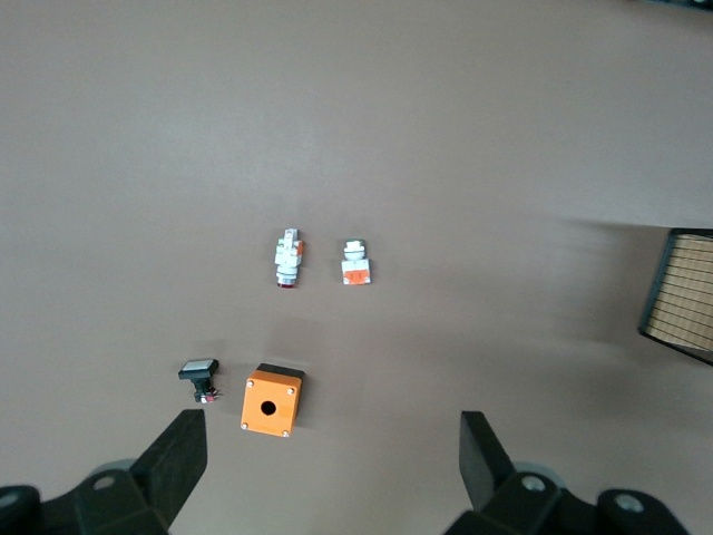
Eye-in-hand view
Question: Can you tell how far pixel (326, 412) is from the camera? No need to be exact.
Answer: 669mm

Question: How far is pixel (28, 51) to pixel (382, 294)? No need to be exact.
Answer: 618mm

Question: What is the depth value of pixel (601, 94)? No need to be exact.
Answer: 588mm

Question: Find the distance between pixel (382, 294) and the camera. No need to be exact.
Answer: 640mm

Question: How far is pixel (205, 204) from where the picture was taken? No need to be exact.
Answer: 634mm

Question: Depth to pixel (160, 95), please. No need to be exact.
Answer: 616mm

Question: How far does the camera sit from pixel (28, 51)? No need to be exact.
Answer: 617mm

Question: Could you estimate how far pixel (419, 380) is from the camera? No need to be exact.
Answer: 655mm

